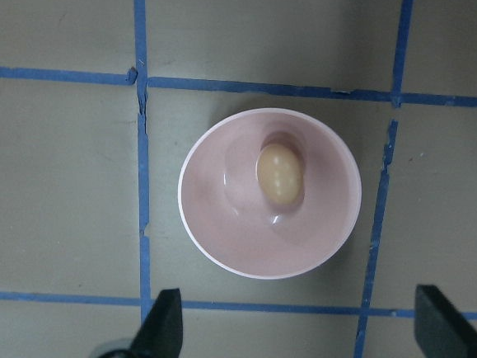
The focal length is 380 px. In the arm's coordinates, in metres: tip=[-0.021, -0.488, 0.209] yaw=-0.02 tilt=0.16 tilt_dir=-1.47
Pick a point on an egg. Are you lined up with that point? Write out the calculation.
Egg: at (278, 167)
Where the gripper would land: (275, 172)
Error right in the image ≈ 0.003 m
Error up in the image ≈ 0.003 m
Image right, in the arm's axes = (cos(yaw), sin(yaw)) = (cos(-0.02), sin(-0.02)) = (1.000, -0.020)
Image up, in the arm's axes = (-sin(yaw), cos(yaw)) = (0.020, 1.000)
Move = error right × image right + error up × image up = 0.003 × (1.000, -0.020) + 0.003 × (0.020, 1.000) = (0.003, 0.003) m
Target = tip + move = (-0.021, -0.488) + (0.003, 0.003) = (-0.018, -0.485) m
Length of the move = √(0.003² + 0.003²) = 0.004 m
Lined up (within 0.02 m)? 0.004 < 0.02, so yes
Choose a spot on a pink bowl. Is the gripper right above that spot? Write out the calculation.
Pink bowl: at (257, 238)
Where the gripper would land: (275, 172)
Error right in the image ≈ -0.018 m
Error up in the image ≈ -0.070 m
Image right, in the arm's axes = (cos(yaw), sin(yaw)) = (cos(-0.02), sin(-0.02)) = (1.000, -0.020)
Image up, in the arm's axes = (-sin(yaw), cos(yaw)) = (0.020, 1.000)
Move = error right × image right + error up × image up = -0.018 × (1.000, -0.020) + (-0.070) × (0.020, 1.000) = (-0.019, -0.070) m
Target = tip + move = (-0.021, -0.488) + (-0.019, -0.070) = (-0.040, -0.558) m
Length of the move = √((-0.019)² + (-0.070)²) = 0.073 m
Lined up (within 0.02 m)? 0.073 ≥ 0.02, so no
